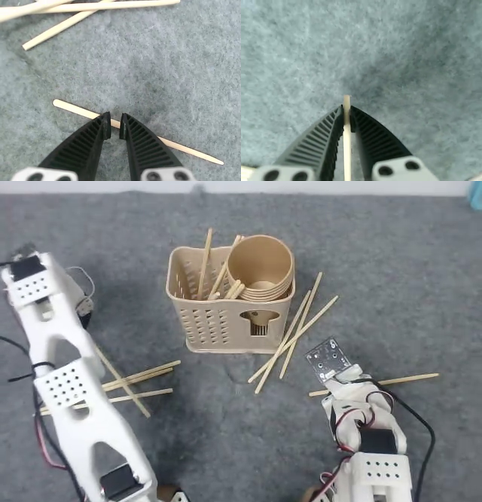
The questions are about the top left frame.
Query: distance from camera to the single chopstick seen at x=75, y=108?
[a] 0.248 meters [b] 0.137 meters
Result: b
Query: distance from camera to the spot at x=132, y=56?
[a] 0.167 meters [b] 0.345 meters
Result: a
Query: distance from camera to the spot at x=81, y=69?
[a] 0.633 meters [b] 0.388 meters [c] 0.146 meters [d] 0.238 meters
Result: c
Query: distance from camera to the spot at x=100, y=116?
[a] 0.190 meters [b] 0.052 meters [c] 0.123 meters [d] 0.080 meters
Result: c
Query: distance from camera to the spot at x=118, y=87?
[a] 0.234 meters [b] 0.105 meters [c] 0.349 meters [d] 0.157 meters
Result: d
